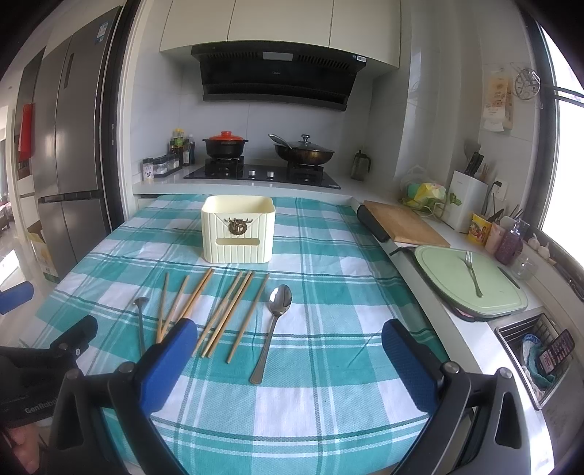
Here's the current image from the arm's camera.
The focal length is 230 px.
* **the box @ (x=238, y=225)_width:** 16 cm
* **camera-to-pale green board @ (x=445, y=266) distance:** 45 cm
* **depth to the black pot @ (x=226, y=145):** 101 cm
